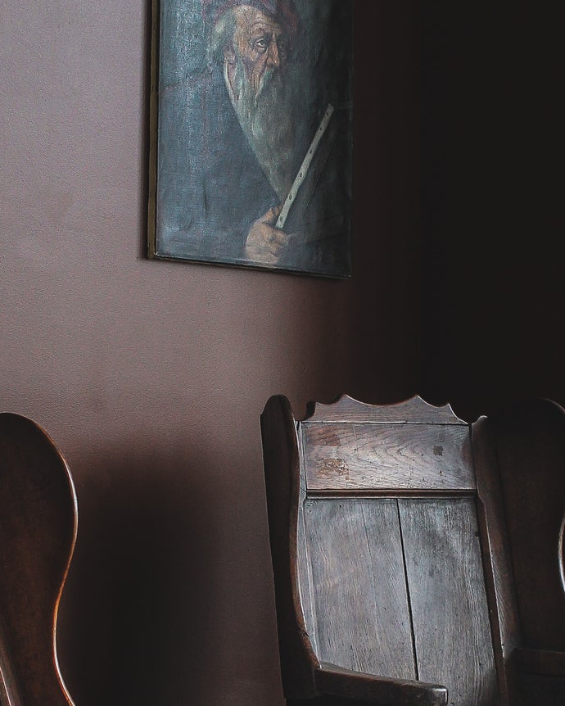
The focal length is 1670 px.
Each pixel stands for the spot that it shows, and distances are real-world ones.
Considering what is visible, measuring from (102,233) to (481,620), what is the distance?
3.53 feet

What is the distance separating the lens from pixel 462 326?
12.4 feet

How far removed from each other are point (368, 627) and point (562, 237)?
3.32ft

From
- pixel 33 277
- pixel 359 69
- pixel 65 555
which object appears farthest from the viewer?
pixel 359 69

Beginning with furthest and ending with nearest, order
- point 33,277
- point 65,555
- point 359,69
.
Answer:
point 359,69, point 33,277, point 65,555

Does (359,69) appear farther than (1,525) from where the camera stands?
Yes

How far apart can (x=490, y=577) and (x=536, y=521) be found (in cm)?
15

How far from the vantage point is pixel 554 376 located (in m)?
3.63

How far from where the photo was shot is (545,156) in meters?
3.69

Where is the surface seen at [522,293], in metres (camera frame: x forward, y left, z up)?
(3.70, -0.53, 0.13)

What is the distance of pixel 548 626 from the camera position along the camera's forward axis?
3.28 m

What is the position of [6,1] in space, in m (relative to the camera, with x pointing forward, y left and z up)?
(3.24, 0.52, 0.66)

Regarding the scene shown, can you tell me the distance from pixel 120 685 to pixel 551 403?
1.02m

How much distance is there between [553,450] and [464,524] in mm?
232

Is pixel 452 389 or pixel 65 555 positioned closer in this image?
pixel 65 555

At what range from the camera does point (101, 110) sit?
133 inches

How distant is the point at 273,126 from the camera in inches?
142

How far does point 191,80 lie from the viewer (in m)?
3.47

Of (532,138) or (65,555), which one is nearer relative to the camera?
(65,555)

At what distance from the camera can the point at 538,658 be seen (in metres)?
3.24

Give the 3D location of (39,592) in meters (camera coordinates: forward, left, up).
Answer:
(2.80, 0.41, -0.40)

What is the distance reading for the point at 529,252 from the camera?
370 centimetres

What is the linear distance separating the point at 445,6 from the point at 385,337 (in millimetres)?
773
